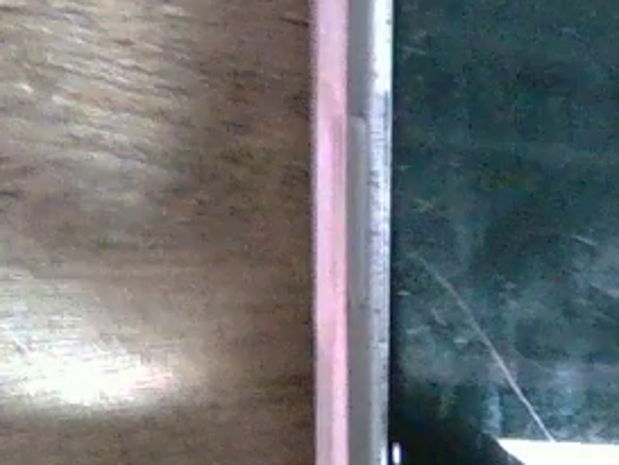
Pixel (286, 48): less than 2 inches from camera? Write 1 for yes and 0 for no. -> 0
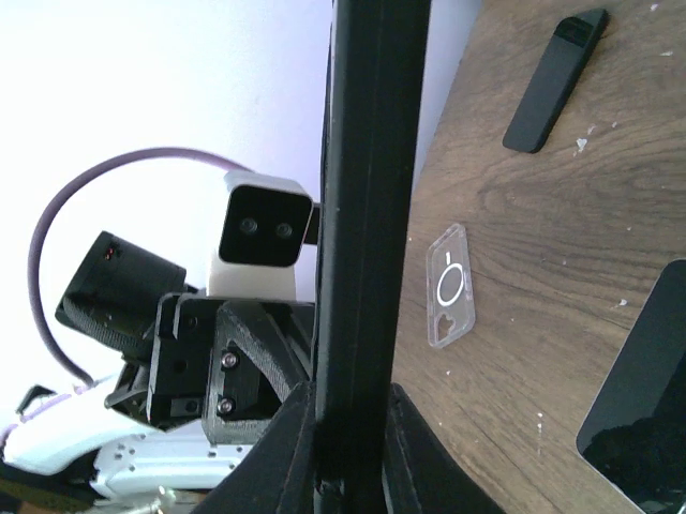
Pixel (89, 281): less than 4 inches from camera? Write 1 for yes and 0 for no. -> 0
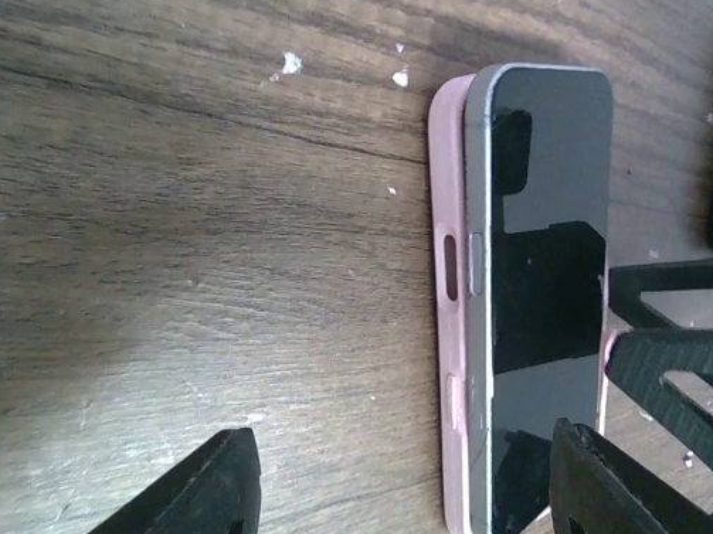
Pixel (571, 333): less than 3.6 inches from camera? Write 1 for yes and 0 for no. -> 0
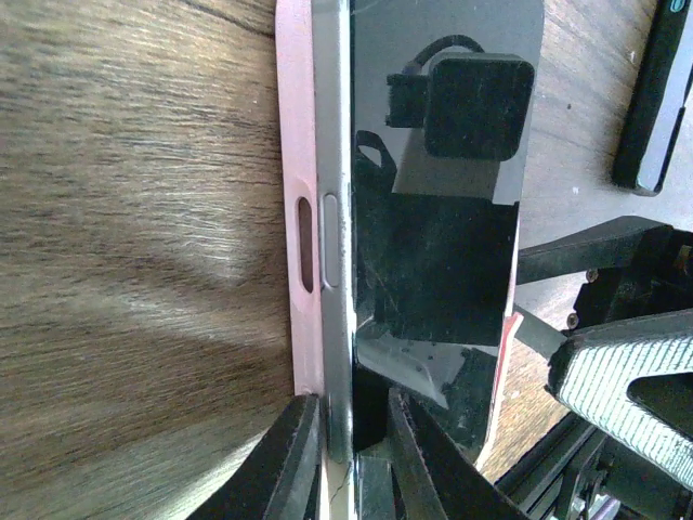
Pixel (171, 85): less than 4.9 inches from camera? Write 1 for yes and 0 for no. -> 1
